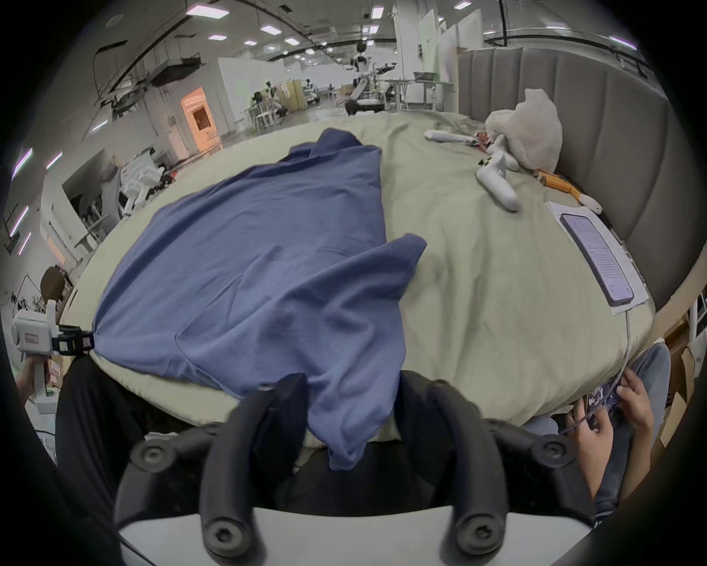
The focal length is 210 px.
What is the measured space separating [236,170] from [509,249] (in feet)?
2.085

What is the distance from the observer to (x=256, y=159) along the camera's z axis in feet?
1.647

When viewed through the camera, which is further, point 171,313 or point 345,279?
point 171,313

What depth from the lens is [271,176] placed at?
0.360 m

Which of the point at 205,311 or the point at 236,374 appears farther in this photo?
the point at 205,311

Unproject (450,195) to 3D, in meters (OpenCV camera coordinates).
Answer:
(0.135, -0.123, 0.255)

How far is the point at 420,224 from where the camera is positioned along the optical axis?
8.66 inches

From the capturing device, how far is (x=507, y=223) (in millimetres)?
210

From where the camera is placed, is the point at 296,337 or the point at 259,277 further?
the point at 259,277

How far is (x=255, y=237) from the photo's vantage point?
0.799 ft

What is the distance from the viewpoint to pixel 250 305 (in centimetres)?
21.7

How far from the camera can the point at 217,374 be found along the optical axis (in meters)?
0.164

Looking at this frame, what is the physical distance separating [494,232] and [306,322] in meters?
0.227

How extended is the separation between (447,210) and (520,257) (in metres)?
0.104

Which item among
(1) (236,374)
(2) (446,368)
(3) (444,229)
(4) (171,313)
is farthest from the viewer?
(4) (171,313)

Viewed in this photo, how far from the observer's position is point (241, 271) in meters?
0.241

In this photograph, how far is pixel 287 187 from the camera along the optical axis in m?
0.317

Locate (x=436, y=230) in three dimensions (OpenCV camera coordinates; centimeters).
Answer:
(8.9, -5.7, 21.2)

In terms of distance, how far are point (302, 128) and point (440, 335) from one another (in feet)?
3.168

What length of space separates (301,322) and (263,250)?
0.100 meters

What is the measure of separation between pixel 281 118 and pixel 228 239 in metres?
6.564

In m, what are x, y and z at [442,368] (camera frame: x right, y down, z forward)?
(0.061, 0.058, 0.127)

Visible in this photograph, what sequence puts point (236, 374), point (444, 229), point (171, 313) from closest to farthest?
point (236, 374) → point (444, 229) → point (171, 313)
